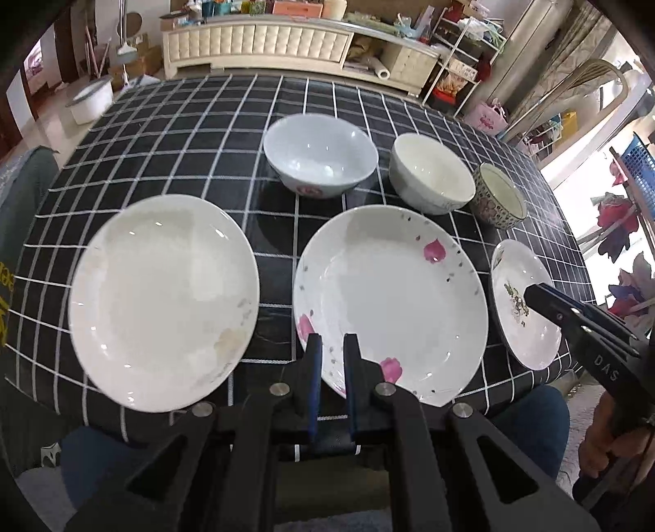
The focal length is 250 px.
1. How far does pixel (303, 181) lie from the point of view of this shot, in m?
It's 0.196 m away.
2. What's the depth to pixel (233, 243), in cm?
The camera is 18.2 cm from pixel (233, 243).
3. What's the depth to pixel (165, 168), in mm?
Maybe 232 mm.
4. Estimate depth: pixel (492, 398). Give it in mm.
Looks like 212 mm.
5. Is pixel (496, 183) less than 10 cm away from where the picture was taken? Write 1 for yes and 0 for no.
0
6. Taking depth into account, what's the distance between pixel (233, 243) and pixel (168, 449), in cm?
Just about 15.8 cm.
